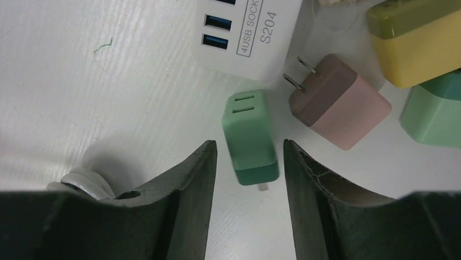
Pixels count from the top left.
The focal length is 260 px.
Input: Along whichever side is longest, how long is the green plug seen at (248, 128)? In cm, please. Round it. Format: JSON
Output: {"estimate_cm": 6}
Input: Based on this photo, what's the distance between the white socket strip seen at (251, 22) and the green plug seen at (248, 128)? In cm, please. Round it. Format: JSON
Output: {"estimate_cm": 5}
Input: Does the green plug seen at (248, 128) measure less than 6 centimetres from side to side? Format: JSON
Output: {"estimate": true}
